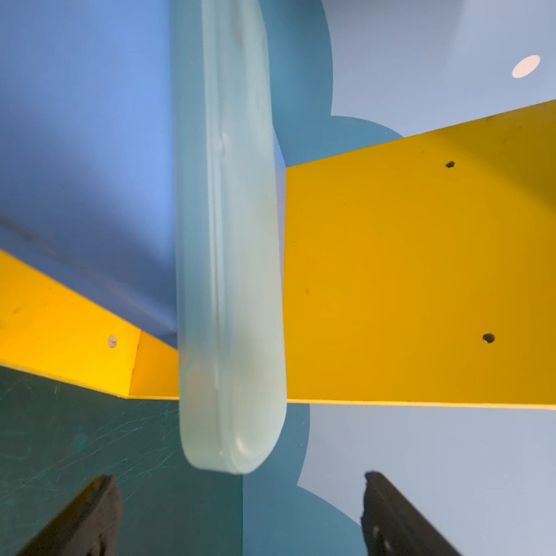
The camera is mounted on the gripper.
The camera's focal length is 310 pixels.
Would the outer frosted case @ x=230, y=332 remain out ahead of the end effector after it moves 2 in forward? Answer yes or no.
No.
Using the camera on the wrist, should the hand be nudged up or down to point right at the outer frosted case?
Up.
